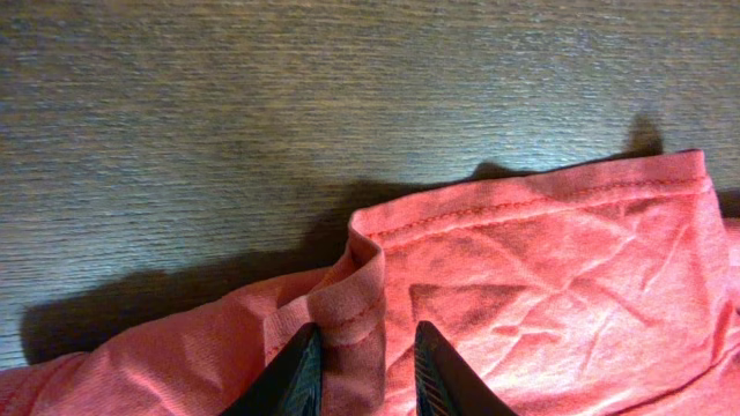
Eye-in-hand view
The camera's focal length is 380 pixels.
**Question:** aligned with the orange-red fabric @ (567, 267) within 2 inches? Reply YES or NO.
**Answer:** NO

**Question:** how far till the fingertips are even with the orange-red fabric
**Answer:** about 1.4 inches

